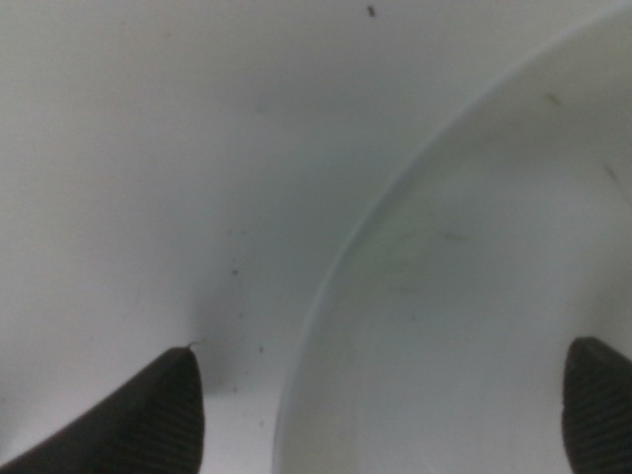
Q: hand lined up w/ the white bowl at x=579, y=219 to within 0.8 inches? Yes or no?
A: no
